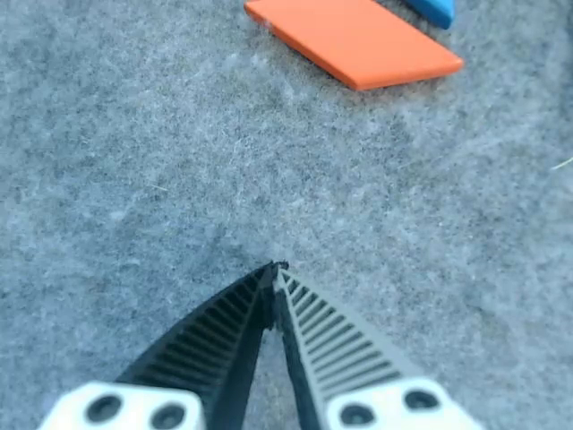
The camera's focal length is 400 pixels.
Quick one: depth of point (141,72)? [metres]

Around 0.15 m.

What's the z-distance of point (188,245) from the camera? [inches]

Roughly 6 in from the viewpoint.

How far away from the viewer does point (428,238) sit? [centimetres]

Around 13 cm.

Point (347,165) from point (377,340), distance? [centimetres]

They're about 7 cm apart.

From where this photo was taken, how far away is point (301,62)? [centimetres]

It's about 14 cm away.

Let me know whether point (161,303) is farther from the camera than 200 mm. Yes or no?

No.

